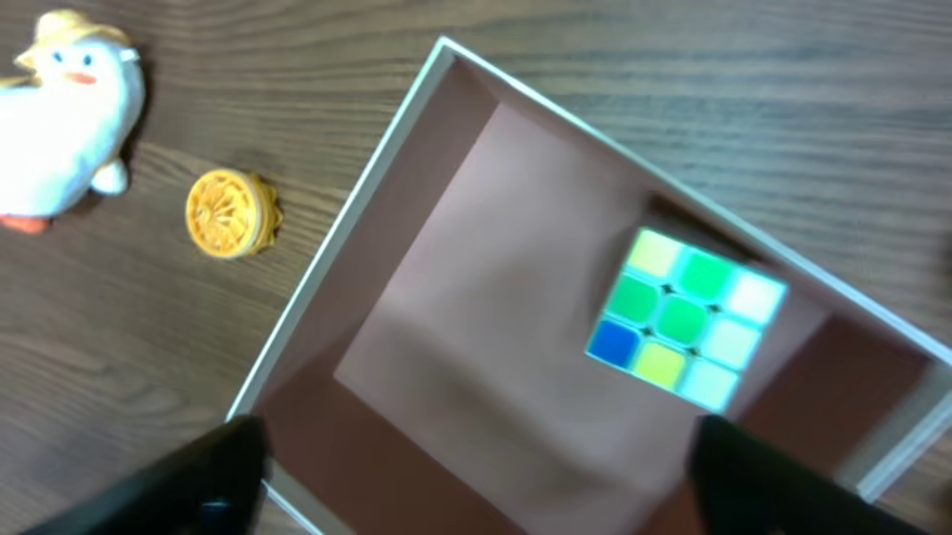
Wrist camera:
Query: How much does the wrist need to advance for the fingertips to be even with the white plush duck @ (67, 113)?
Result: 21.6 cm.
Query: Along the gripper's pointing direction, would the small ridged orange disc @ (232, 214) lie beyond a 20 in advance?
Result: No.
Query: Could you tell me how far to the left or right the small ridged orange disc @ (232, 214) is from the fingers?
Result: 13.9 cm to the left.
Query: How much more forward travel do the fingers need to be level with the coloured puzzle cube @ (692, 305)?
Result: 8.8 cm.
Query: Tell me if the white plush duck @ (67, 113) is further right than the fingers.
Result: No.
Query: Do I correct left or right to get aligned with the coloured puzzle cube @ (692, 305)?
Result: Right.
